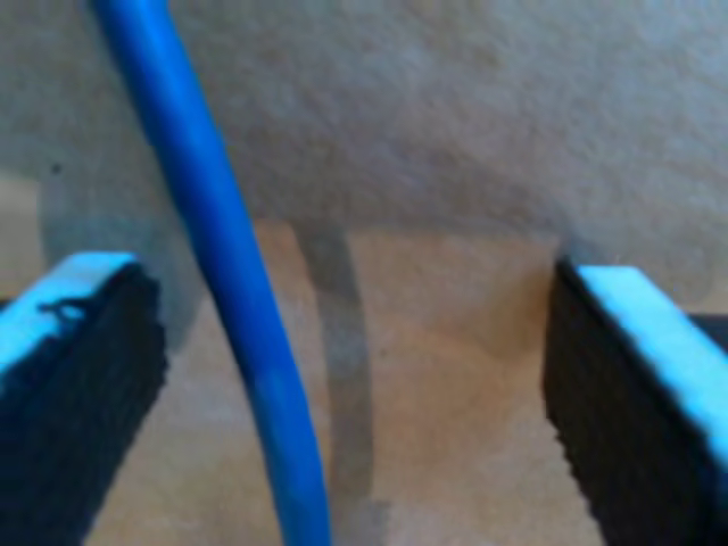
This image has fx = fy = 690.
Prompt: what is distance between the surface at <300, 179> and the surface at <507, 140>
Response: 3 cm

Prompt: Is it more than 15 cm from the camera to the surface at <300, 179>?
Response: Nope

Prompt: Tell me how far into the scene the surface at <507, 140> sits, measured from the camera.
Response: 11 cm

